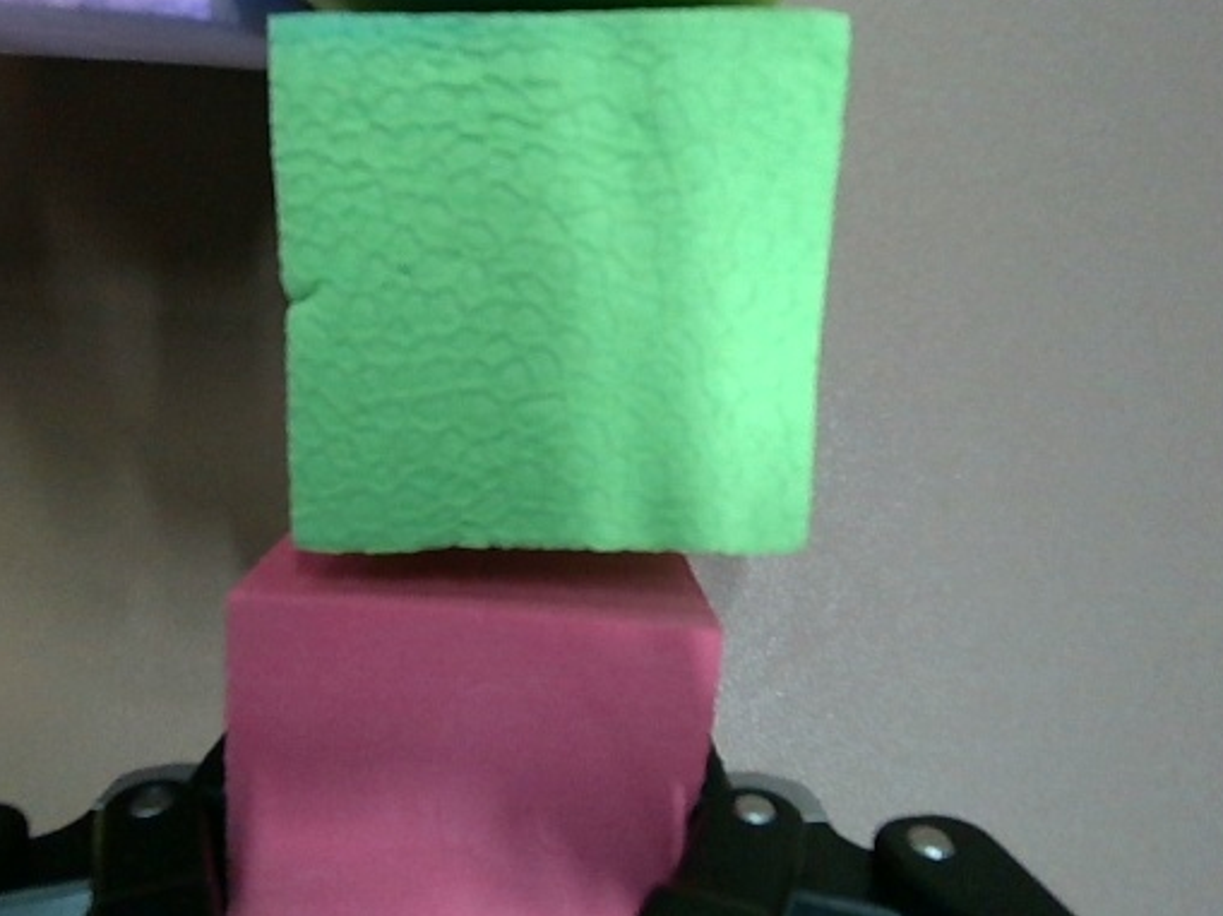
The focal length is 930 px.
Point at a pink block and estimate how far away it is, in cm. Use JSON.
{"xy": [472, 729], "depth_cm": 11.4}
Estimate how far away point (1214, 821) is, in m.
0.179
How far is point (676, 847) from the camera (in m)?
0.116
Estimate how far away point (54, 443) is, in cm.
16.5
